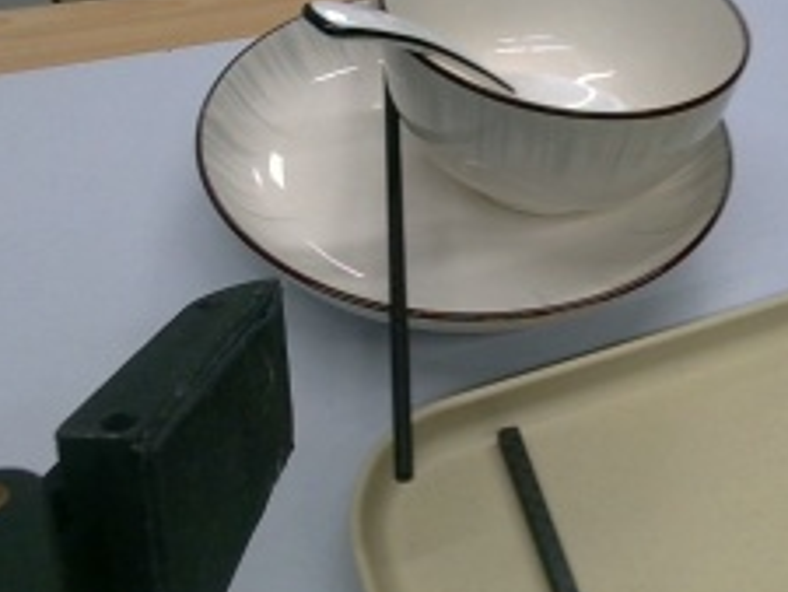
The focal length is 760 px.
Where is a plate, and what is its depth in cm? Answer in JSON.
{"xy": [509, 267], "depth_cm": 24.8}
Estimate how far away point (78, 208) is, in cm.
26.5
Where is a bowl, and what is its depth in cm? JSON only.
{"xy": [586, 15], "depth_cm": 27.7}
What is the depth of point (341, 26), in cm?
18.5
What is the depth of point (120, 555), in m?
0.066
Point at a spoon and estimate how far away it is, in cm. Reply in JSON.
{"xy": [341, 19], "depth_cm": 18.8}
